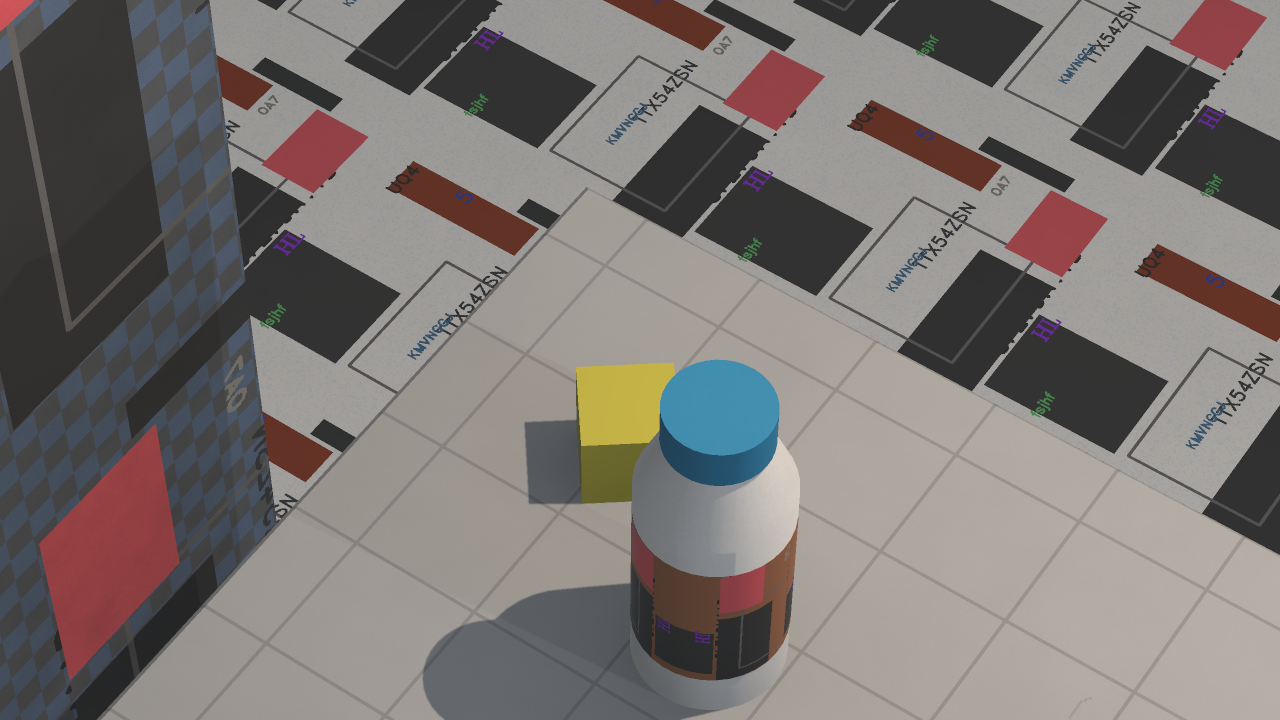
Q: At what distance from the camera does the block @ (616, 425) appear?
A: The block @ (616, 425) sits about 37.9 inches away.
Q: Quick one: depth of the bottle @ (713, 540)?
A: 34.6 inches or so.
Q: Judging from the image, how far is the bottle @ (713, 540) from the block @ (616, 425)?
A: That's roughly 3.7 inches.
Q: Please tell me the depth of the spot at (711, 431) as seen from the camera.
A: 33.9 inches from the camera.
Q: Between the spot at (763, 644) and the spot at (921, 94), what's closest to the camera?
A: The spot at (763, 644) is closest.
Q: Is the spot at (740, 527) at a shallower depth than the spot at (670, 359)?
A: Yes.
